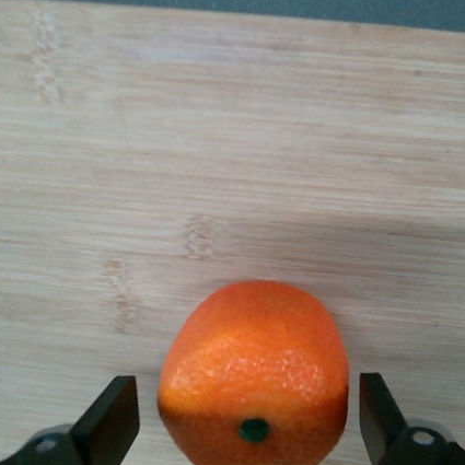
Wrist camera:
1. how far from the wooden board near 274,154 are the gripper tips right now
About 9.7 centimetres.
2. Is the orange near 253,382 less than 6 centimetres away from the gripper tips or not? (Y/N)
Y
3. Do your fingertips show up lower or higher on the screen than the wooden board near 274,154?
Lower.
